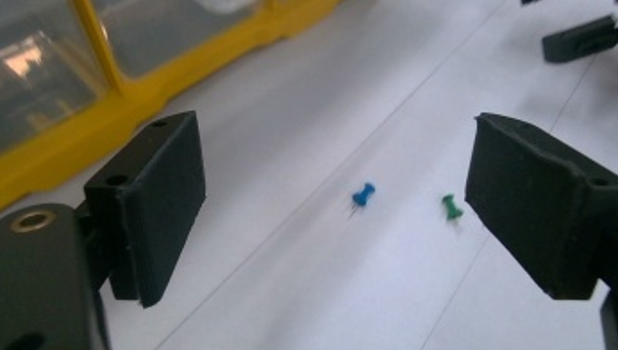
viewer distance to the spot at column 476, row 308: 19.9 cm
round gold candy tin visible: no
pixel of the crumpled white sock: not in view
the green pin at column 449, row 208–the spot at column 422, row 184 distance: 2.2 cm
